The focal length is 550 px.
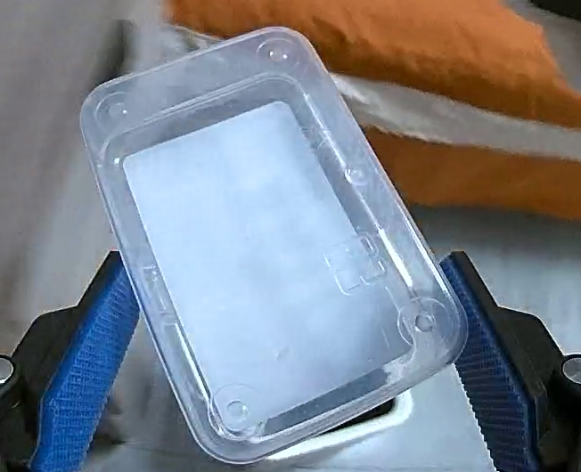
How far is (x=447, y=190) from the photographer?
0.95m

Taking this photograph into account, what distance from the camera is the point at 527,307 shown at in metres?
1.08

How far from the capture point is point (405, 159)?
2.864 feet

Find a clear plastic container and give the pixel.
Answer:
(264, 240)

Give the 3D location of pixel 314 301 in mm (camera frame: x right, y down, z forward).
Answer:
(5, 15, 124)

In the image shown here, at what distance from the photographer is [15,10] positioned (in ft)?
0.69

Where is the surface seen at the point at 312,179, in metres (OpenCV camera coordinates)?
(0.005, -0.014, 0.132)

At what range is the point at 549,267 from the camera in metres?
1.14

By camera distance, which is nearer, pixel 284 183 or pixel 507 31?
pixel 284 183

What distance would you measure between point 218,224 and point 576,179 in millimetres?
941

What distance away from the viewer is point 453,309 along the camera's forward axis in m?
0.12

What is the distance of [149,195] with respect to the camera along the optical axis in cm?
12.7

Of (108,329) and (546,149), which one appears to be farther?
(546,149)

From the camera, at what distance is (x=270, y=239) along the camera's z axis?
128 mm

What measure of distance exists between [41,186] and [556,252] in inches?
47.20

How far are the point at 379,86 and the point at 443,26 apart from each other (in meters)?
0.12

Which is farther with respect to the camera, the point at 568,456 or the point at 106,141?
the point at 106,141

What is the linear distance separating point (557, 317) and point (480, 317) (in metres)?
1.13
